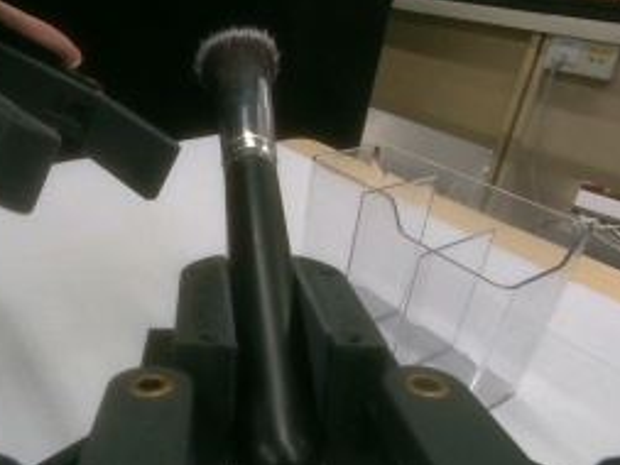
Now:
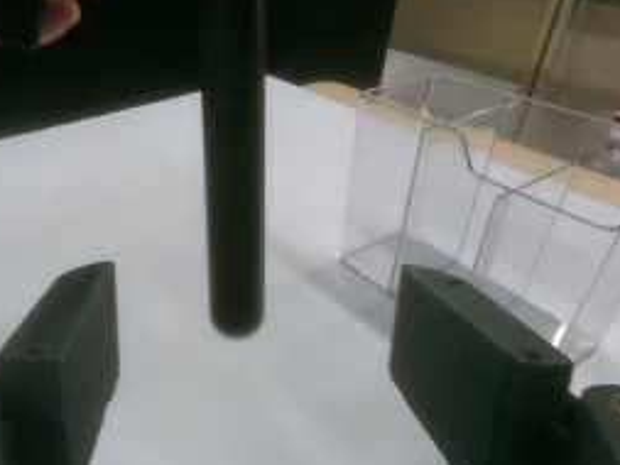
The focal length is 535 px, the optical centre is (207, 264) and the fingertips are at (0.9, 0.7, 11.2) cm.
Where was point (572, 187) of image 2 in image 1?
[500, 248]
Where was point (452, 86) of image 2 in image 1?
[396, 156]
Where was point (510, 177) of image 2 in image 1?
[439, 238]
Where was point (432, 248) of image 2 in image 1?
[375, 295]
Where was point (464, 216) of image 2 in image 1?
[400, 269]
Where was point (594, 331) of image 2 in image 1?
[508, 376]
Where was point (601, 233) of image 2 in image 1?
[499, 290]
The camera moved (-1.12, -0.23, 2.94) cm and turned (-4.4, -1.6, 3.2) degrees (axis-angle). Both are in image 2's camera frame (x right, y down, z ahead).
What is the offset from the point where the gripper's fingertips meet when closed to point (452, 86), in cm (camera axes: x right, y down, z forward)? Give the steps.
Same point in image 1: (396, 156)
Lens distortion: small
Corrected for the turn = (396, 156) rotated by (4.4, 1.6, -3.2) degrees = (409, 100)
Parallax in x = 409 - 452 = -43 px
Pixels from centre = 409 - 207 = 202 px
Depth = (focal length * move right - pixels from centre * move ahead) / parallax = (535 * (-1.12) - 202 * 2.94) / (-43) = (-599.2 - 593.88) / (-43) = -1193.08 / (-43) = 27.7 cm
Right of the camera = (x - centre x) * depth / focal length = (452 - 207) * 27.7 / 535 = 12.7 cm
Down from the camera = (y - centre y) * depth / focal length = (86 - 264) * 27.7 / 535 = -9.2 cm
Offset = (right, down, depth) - fingertips = (12.7, -9.2, 27.7) - (0.9, 0.7, 11.2) = (11.8, -9.9, 16.5) cm
Between the fingers? no
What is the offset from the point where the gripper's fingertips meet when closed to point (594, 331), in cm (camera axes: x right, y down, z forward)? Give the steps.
Same point in image 1: (508, 376)
Lens distortion: small
Corrected for the turn = (508, 376) rotated by (4.4, 1.6, -3.2) degrees = (529, 318)
Parallax in x = 529 - 594 = -65 px
Pixels from centre = 529 - 207 = 322 px
Depth = (focal length * move right - pixels from centre * move ahead) / parallax = (535 * (-1.12) - 322 * 2.94) / (-65) = (-599.2 - 946.68) / (-65) = -1545.88 / (-65) = 23.8 cm
Right of the camera: about 17.4 cm
Down from the camera: about 3.0 cm
Offset = (right, down, depth) - fingertips = (17.4, 3.0, 23.8) - (0.9, 0.7, 11.2) = (16.5, 2.3, 12.6) cm
Between the fingers? no
